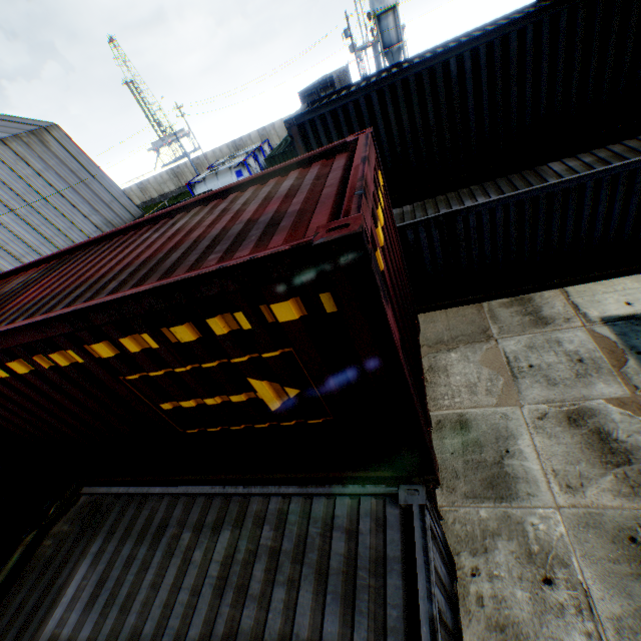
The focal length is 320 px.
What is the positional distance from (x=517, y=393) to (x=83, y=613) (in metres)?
8.04

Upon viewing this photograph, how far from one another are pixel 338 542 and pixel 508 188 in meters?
8.39

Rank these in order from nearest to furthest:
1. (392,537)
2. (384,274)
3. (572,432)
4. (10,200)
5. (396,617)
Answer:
(384,274) → (396,617) → (392,537) → (572,432) → (10,200)

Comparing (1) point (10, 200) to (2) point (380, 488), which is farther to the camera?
(1) point (10, 200)

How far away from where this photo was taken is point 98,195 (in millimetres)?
30172

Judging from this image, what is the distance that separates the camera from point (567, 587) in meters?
4.59

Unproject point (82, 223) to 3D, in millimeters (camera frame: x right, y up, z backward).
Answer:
(-20746, 8430, -27953)

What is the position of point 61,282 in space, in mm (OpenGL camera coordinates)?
(-3167, 459, -3920)

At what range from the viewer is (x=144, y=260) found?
3.29 metres

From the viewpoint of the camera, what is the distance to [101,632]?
363 cm

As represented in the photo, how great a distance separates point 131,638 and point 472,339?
842cm

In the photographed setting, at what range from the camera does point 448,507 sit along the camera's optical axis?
5.85 meters

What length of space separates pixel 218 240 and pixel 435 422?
6.25 meters

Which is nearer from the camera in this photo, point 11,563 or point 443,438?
point 11,563

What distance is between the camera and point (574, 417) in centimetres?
621

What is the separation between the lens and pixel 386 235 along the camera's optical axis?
296 cm

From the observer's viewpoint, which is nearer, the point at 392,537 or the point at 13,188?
the point at 392,537

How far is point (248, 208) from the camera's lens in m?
3.32

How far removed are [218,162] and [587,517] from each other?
39.4 m

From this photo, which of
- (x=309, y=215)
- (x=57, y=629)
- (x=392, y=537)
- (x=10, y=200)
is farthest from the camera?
(x=10, y=200)

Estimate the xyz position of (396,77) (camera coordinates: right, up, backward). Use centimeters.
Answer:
(175, 563, -743)

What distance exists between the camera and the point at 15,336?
2811mm

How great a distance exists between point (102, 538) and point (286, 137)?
33.1 m
